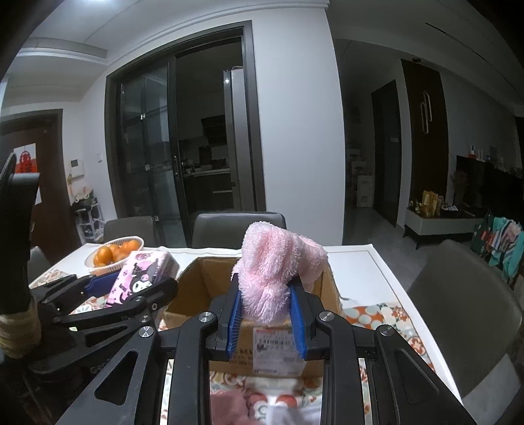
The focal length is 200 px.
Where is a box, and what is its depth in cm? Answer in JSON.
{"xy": [206, 278], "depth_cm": 35.9}
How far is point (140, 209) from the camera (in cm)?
176.1
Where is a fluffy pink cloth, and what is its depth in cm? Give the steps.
Location: (275, 254)
Opposite edges: (257, 321), (292, 232)
Size in the image = sqrt((292 - 257)^2 + (321 - 232)^2) = 96 px
Physical size: about 5.5 cm
Distance = focal length * physical size / size in the image = 200 * 5.5 / 96 = 11.5 cm
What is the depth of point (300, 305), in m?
0.087
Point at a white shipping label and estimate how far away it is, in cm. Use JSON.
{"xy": [275, 354], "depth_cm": 21.9}
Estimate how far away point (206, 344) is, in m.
0.065
